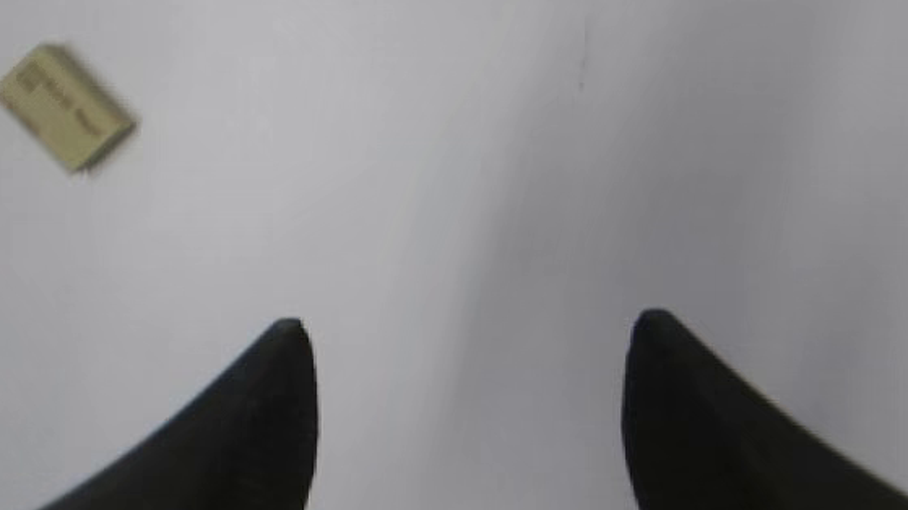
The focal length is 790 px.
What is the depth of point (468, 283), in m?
0.254
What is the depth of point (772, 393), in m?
0.267
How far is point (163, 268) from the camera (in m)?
0.248
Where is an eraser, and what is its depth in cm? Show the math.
Pixel: (65, 109)
Opposite edges: (34, 136), (97, 76)
Apparent size = sqrt((97 - 34)^2 + (136 - 76)^2) = 87 px
True size ≈ 2.4 cm
Distance = focal length * true size / apparent size = 790 * 2.4 / 87 = 21.8 cm
